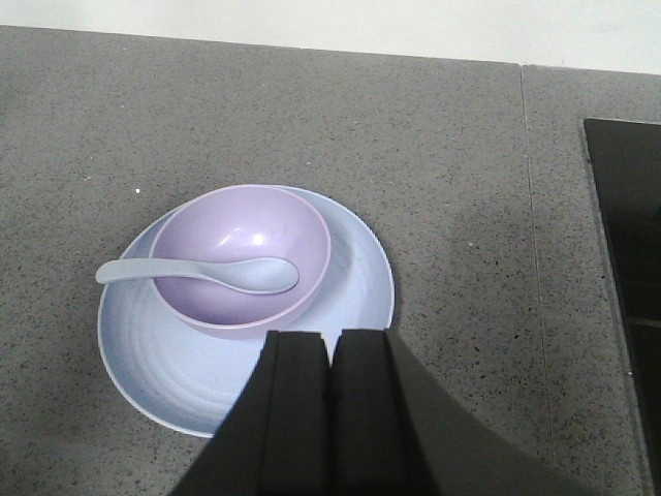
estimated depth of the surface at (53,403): 0.37 meters.
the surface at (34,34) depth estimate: 0.71 meters.
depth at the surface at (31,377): 0.38 meters.
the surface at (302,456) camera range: 0.07 meters.
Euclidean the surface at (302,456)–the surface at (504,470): 0.03 meters.
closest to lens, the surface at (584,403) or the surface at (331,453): The surface at (331,453).
